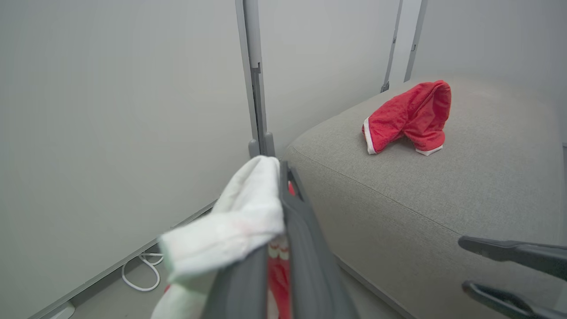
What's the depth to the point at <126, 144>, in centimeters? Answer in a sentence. The point at <126, 144> sits about 51.4 centimetres away.
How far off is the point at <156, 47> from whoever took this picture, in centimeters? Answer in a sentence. It's 48.9 centimetres away.
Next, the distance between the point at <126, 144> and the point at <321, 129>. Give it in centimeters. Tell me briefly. Best guess: 49.8 centimetres.
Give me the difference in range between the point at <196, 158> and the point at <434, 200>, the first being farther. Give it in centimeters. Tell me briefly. Around 30.5 centimetres, I think.
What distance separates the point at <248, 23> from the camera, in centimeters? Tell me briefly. Maybe 63.5 centimetres.
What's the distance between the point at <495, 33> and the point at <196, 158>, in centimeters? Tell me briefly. Roughly 147.4 centimetres.
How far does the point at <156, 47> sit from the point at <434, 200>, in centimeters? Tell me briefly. About 65.1 centimetres, straight-line.
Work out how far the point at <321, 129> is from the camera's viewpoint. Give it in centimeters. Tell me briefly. Looks like 61.0 centimetres.
